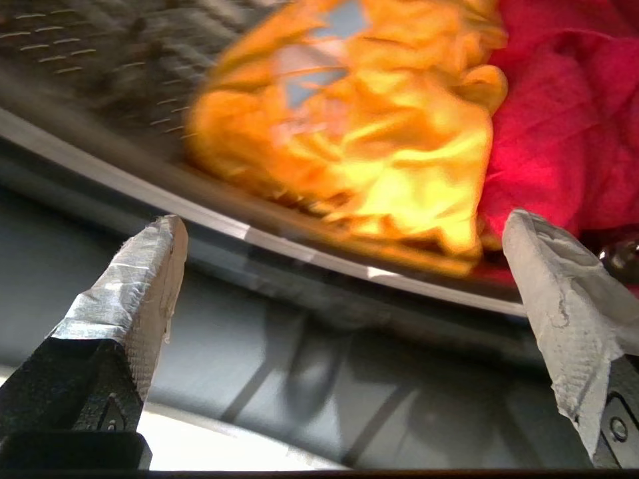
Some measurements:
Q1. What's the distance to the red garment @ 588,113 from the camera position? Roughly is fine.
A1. 210 mm

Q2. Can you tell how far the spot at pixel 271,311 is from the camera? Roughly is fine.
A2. 228 mm

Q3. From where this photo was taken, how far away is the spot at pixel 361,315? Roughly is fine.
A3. 222 mm

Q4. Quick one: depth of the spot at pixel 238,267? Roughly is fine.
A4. 227 mm

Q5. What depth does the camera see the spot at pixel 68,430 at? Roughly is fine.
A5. 60 mm

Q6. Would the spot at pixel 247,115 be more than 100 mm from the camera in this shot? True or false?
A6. true

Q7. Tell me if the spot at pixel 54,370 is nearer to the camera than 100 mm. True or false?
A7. true

